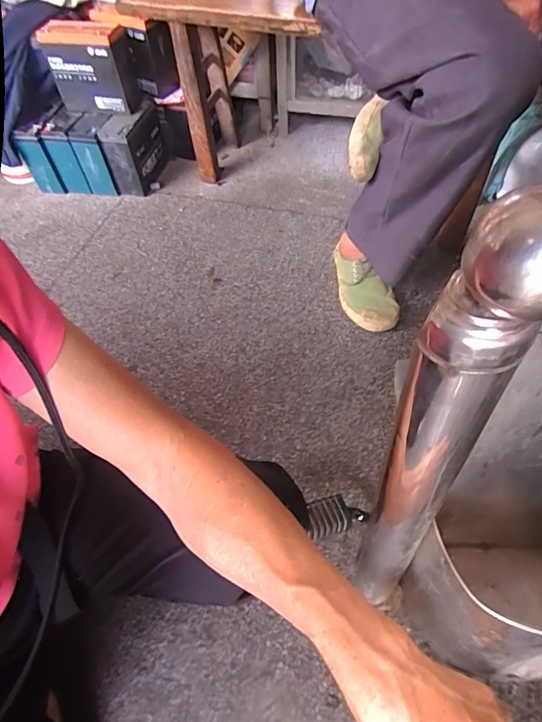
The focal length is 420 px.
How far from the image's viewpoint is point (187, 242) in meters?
1.068

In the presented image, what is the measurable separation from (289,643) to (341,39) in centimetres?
89.4

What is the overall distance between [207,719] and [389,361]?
624 millimetres

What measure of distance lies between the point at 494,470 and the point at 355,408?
19.68 inches

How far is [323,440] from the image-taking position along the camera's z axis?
2.433ft

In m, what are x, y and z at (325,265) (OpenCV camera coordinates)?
(0.127, -0.224, 0.991)

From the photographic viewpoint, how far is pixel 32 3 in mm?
1087

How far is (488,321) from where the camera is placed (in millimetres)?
121

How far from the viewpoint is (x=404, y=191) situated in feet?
2.148

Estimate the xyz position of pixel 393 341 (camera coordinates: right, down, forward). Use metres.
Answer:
(0.248, -0.039, 0.857)

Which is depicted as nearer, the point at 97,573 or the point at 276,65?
the point at 97,573

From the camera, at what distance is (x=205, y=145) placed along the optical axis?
110.8cm

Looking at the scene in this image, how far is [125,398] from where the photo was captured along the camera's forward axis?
293 mm

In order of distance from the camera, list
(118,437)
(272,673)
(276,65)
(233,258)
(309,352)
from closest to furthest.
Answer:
(118,437) < (272,673) < (309,352) < (233,258) < (276,65)

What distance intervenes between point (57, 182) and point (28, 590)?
111.9 cm

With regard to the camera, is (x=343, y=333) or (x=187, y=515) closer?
(x=187, y=515)

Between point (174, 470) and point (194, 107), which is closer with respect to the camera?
point (174, 470)

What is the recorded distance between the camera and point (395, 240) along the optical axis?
785 millimetres

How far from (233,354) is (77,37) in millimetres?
840

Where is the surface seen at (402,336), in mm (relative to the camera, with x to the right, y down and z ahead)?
(269, -51, 864)

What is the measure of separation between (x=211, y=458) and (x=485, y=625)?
7.76 inches

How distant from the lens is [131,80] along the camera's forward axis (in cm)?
112.4

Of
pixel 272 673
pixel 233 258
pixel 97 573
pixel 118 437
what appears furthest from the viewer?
pixel 233 258
